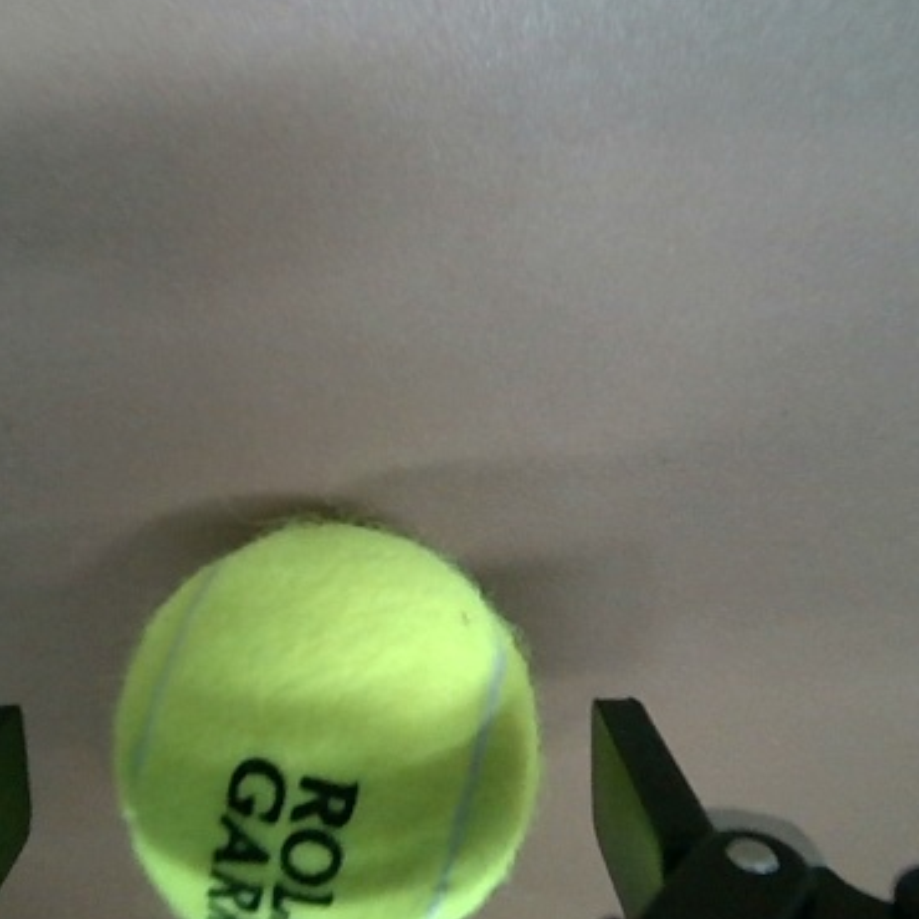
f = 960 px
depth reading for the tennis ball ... 5.2 inches
